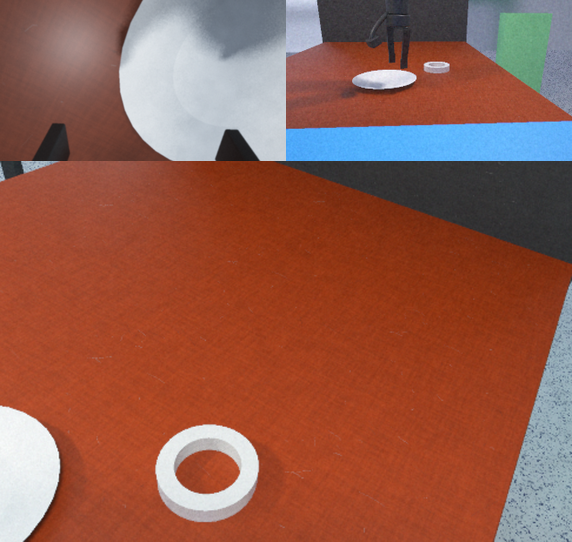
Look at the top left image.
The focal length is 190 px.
Measured at the fingertips, my distance to the plate at pixel (214, 56) is 11.0 centimetres.
